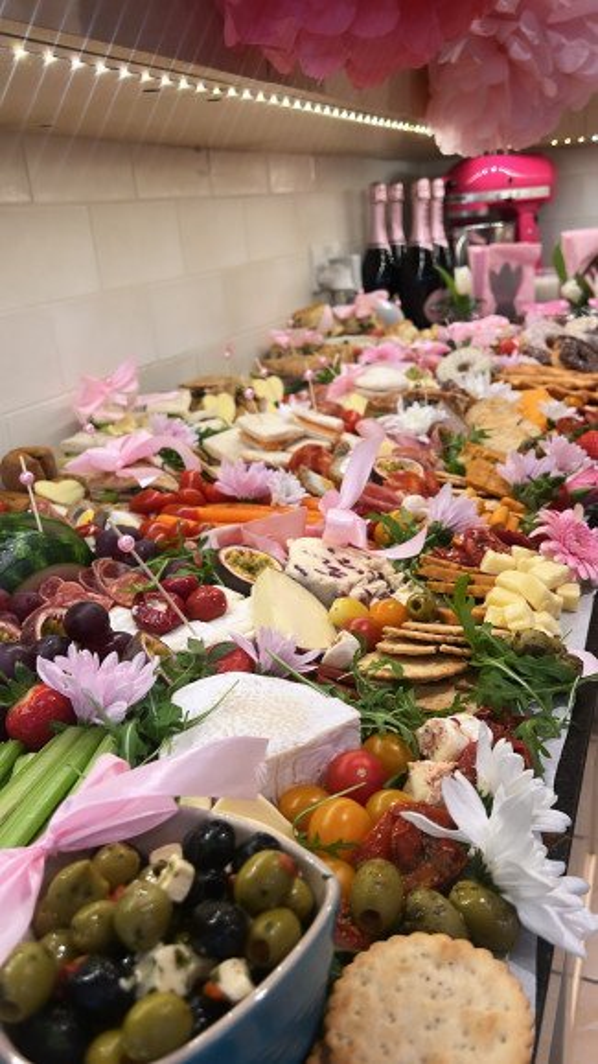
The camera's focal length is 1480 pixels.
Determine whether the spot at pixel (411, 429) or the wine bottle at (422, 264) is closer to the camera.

spot at pixel (411, 429)

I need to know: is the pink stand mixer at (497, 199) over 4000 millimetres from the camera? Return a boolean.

false

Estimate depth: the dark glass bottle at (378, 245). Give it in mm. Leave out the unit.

3170

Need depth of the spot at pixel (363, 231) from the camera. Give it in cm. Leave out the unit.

328

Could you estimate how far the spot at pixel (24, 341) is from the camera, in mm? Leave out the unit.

2100

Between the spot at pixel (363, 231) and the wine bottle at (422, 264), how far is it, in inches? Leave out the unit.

8

